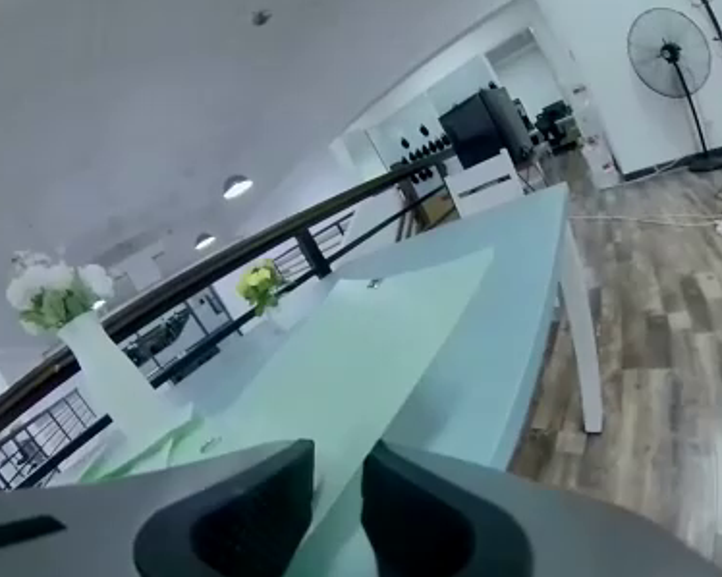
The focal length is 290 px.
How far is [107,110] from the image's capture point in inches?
89.54

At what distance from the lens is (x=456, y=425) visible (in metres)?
0.172

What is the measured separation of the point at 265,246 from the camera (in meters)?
1.053

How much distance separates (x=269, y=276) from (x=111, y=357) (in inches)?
12.99

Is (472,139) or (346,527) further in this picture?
(472,139)

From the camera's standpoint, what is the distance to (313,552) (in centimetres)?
12.5

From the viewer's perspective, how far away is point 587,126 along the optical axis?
2.875 m

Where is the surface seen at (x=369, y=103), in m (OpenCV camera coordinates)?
(0.136, -2.437, 3.497)

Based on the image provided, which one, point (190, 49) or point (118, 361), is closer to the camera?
point (118, 361)

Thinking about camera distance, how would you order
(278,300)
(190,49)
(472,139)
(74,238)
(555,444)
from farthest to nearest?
(74,238) > (190,49) > (472,139) > (555,444) > (278,300)

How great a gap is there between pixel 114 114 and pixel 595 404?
4.523 metres

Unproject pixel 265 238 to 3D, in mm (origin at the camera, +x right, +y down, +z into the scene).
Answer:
(-354, -189, 1045)

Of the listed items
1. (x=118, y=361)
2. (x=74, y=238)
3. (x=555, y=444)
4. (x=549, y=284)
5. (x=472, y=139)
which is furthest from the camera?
(x=74, y=238)

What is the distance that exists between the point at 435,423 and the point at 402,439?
0.080ft

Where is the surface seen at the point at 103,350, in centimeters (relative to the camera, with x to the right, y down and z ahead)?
(-42.4, 9.9, 37.4)

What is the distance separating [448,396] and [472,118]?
6.512 feet

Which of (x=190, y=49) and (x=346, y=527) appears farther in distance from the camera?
(x=190, y=49)

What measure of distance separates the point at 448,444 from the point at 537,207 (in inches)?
21.09

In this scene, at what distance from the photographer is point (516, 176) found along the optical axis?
128.4cm

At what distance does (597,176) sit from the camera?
106.19 inches

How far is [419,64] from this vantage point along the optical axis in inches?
116.74

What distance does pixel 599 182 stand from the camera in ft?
8.881
